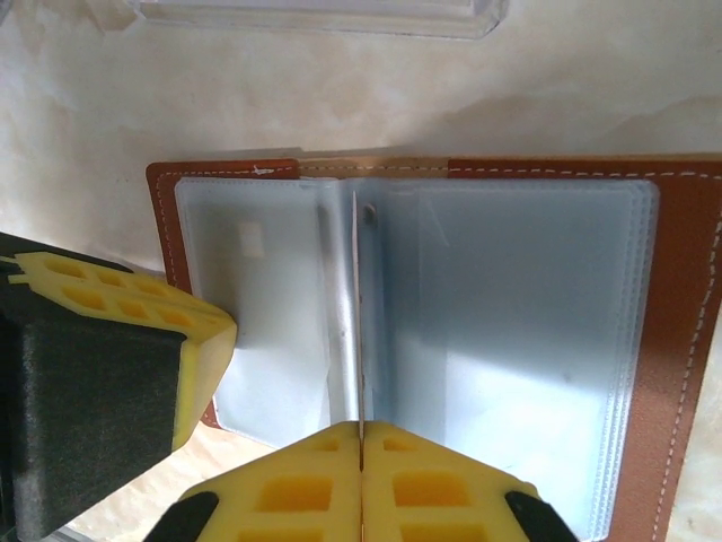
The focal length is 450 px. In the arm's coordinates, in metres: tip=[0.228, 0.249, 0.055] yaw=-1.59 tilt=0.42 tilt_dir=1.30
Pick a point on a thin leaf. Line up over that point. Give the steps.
Thin leaf: at (360, 294)
Where the gripper would land: (414, 361)
Offset right in the picture ≈ -0.015 m
Offset up in the picture ≈ 0.019 m
Picture right, in the arm's axes = (cos(yaw), sin(yaw)) = (cos(-1.59), sin(-1.59)) = (-0.019, -1.000)
Picture up, in the arm's axes = (-sin(yaw), cos(yaw)) = (1.000, -0.019)
Move = offset right × picture right + offset up × picture up = -0.015 × (-0.019, -1.000) + 0.019 × (1.000, -0.019) = (0.019, 0.015) m
Target = tip + move = (0.228, 0.249) + (0.019, 0.015) = (0.247, 0.264) m
Distance to move = √(0.019² + 0.015²) = 0.024 m
Lined up already (within 0.02 m)? 0.024 ≥ 0.02, so no
